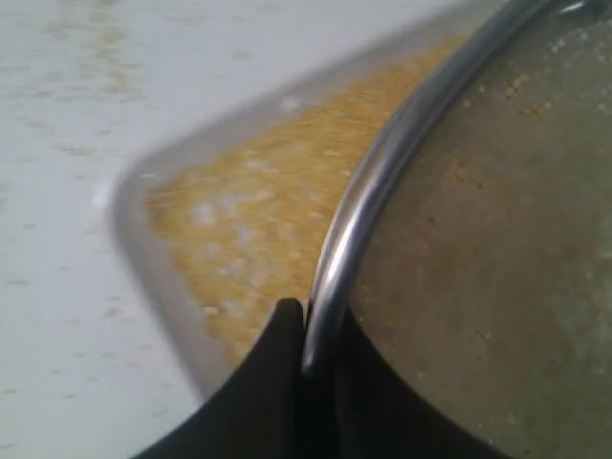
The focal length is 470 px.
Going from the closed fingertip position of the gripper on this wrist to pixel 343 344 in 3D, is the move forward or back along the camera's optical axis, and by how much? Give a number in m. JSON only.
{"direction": "back", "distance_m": 0.028}

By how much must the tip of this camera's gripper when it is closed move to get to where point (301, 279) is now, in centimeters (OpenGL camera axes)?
(-0.3, 0.2, -7.7)

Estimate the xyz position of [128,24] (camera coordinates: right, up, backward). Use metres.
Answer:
(-0.070, 0.073, -0.188)

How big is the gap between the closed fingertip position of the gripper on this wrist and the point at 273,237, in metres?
0.079

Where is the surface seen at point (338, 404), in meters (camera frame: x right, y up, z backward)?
(0.005, -0.030, -0.073)

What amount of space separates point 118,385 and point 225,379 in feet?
0.140

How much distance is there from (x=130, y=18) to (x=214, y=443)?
0.174 m

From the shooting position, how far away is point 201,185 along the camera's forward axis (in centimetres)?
19.1

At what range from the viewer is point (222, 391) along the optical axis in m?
0.077

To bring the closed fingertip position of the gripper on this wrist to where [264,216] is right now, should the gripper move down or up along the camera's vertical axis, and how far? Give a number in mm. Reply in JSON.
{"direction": "up", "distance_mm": 28}

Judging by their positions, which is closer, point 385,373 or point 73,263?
point 385,373

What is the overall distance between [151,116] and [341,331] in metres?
0.131

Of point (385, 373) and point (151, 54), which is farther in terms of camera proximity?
point (151, 54)

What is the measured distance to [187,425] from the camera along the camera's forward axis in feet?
0.219

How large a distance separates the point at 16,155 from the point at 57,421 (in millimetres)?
106

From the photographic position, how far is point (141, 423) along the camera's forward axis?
19.3cm

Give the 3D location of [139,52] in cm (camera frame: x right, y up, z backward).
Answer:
(-6.6, 6.2, -18.9)

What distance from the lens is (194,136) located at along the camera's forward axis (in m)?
0.190

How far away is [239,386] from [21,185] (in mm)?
151

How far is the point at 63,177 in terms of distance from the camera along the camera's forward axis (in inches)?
7.34

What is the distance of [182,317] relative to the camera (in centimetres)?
19.1

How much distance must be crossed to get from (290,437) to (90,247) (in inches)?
5.93

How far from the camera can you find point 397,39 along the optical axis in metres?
0.195

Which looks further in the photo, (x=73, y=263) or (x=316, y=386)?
(x=73, y=263)

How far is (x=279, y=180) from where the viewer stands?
0.637ft
